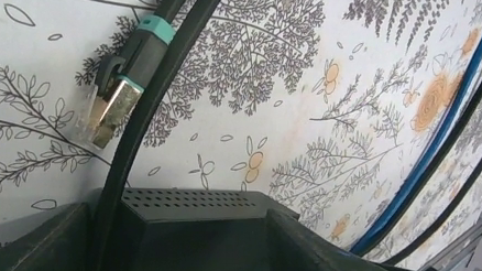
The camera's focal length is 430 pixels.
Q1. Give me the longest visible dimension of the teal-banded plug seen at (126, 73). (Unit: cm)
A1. The estimate for the length of the teal-banded plug seen at (126, 73) is 4.1 cm.

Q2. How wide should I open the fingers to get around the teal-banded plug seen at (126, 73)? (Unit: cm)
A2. The physical width of the teal-banded plug seen at (126, 73) comes out to 1.5 cm.

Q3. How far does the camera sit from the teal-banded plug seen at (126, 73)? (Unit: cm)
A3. Looking through the camera, the teal-banded plug seen at (126, 73) is about 13.1 cm away.

